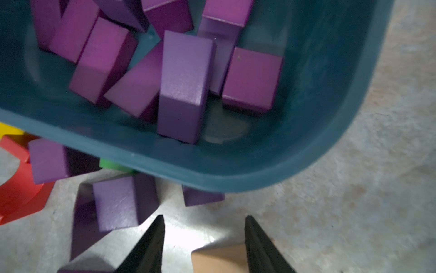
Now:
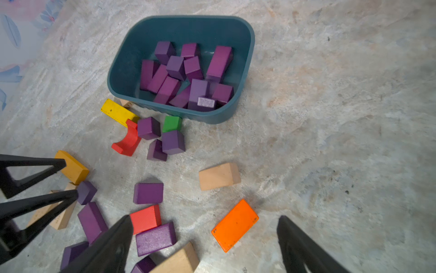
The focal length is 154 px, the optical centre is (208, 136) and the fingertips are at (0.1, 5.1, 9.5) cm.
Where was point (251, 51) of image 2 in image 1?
out of view
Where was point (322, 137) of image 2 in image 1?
out of view
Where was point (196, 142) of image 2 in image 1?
[181, 187]
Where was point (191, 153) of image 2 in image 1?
[172, 210]
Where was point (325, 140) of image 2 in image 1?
out of view
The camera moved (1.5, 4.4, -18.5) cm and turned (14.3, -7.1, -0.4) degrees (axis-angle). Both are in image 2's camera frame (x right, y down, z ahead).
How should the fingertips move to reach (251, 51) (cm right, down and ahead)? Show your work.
Same point in image 1: out of view, so can't triangulate
Depth by eye ≈ 22.3 cm
Right of the camera ≈ 6.3 cm
Down from the camera ≈ -11.4 cm
Offset = (right, down, depth) - fingertips = (6.3, -11.4, 22.3) - (0.1, 5.1, 9.5) = (6.2, -16.5, 12.8) cm
Is that point where the fingertips would close? no
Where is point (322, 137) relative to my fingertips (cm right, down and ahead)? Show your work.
Same point in image 1: out of view, so can't triangulate
Depth by eye ≈ 23.5 cm
Right of the camera ≈ 17.6 cm
Down from the camera ≈ 0.1 cm
Offset = (right, down, depth) - fingertips = (17.6, 0.1, 23.5) - (0.1, 5.1, 9.5) = (17.5, -5.0, 14.0) cm
Is that point where the fingertips would close? no
